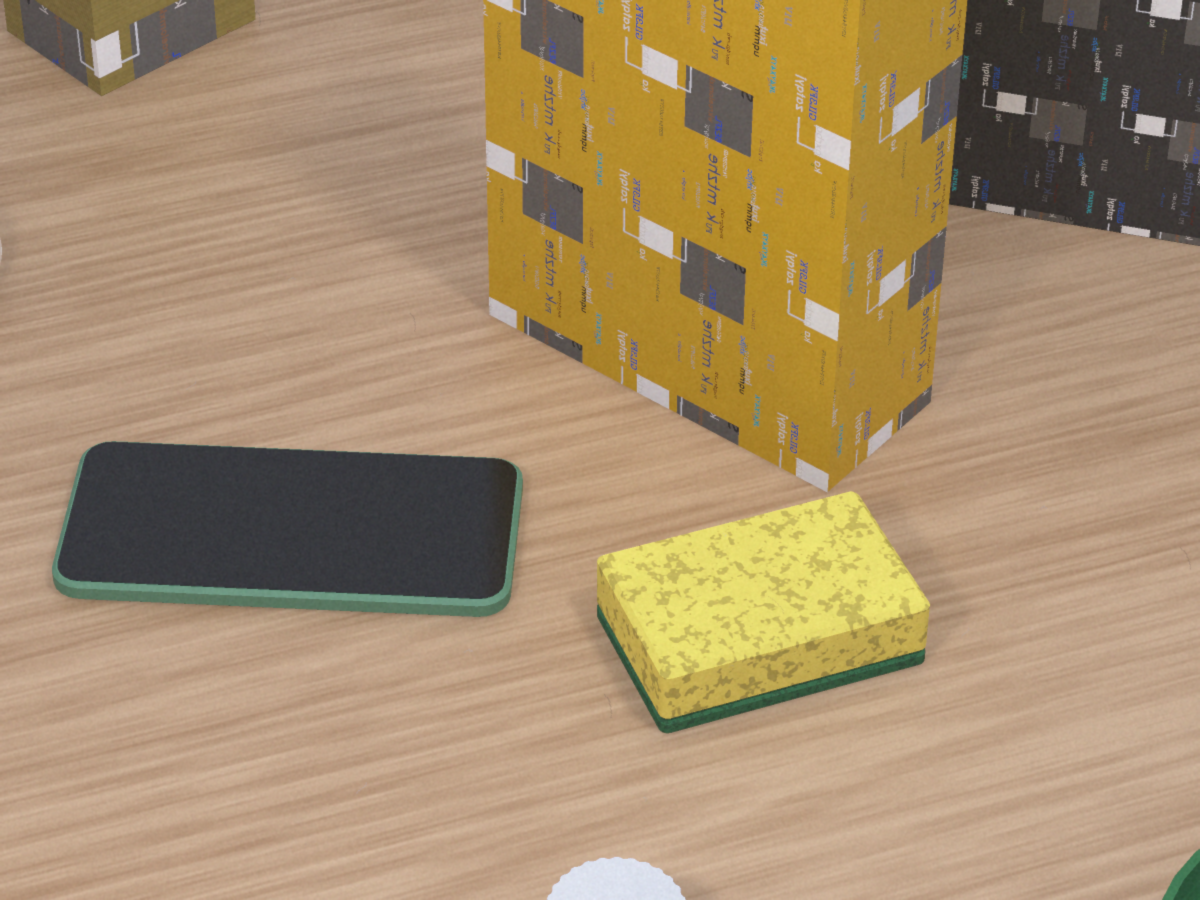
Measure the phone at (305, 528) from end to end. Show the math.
Real size ≈ 15.8 cm
Edges: (64, 518), (516, 538)
Apparent size = √((516 - 64)² + (538 - 518)²) = 452 px
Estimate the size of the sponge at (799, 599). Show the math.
Real size ≈ 10.2 cm
Edges: (615, 649), (907, 570)
Apparent size = √((907 - 615)² + (649 - 570)²) = 302 px
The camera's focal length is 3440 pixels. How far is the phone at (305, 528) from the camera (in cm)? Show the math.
Distance from the camera = focal length · real size / apparent size = 3440 · 15.8 / 452 = 120.2 cm
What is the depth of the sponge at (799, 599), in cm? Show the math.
Distance from the camera = focal length · real size / apparent size = 3440 · 10.2 / 302 = 116.2 cm
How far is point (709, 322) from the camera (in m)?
1.219
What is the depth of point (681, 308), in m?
1.225
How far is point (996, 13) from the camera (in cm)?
129.1
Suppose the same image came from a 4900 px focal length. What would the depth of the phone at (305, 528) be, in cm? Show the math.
Distance from the camera = focal length · real size / apparent size = 4900 · 15.8 / 452 = 171.3 cm
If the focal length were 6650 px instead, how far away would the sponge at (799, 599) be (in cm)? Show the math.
Distance from the camera = focal length · real size / apparent size = 6650 · 10.2 / 302 = 224.6 cm
